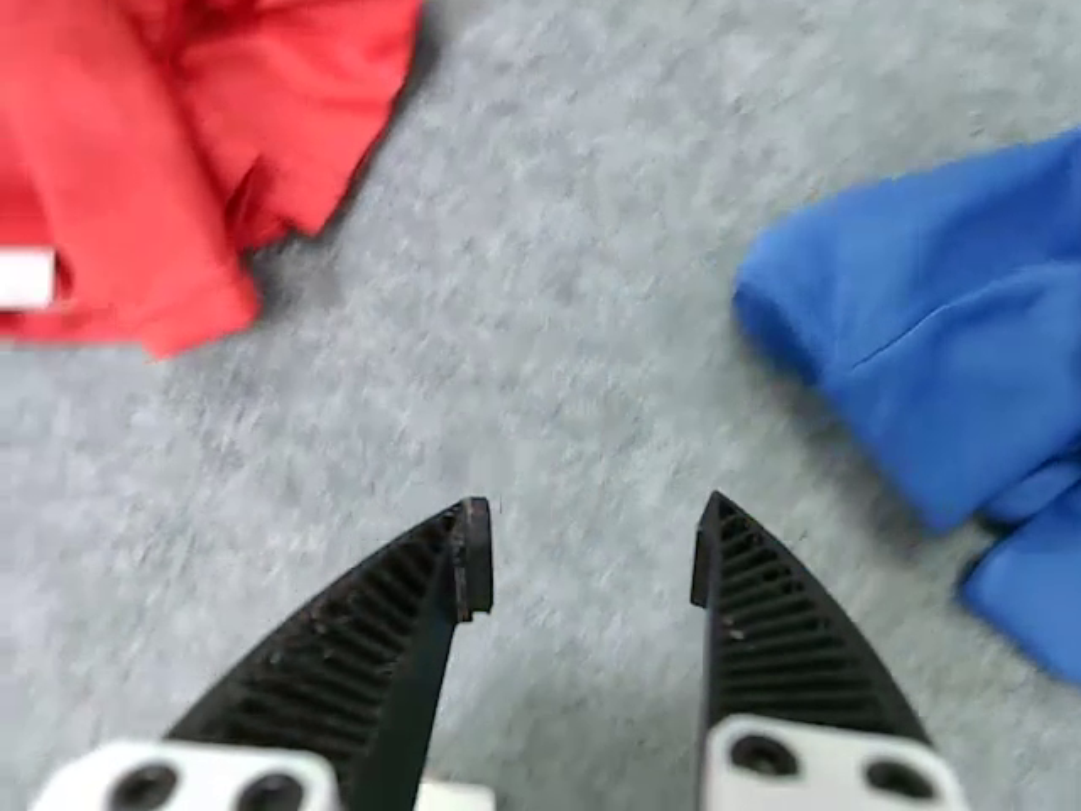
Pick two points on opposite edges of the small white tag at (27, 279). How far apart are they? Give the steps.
Real span ~ 1.8 cm
Endpoints: (27, 247), (27, 308)
Span in pixels = 308 - 247 = 61 px
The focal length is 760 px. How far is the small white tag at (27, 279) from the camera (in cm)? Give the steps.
Distance from the camera = focal length * real span / span in pixels = 760 * 1.8 / 61 = 22.4 cm
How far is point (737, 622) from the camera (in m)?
0.097
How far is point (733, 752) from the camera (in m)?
0.075
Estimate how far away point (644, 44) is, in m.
0.239
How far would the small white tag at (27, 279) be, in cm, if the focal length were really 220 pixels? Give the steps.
Distance from the camera = focal length * real span / span in pixels = 220 * 1.8 / 61 = 6.5 cm
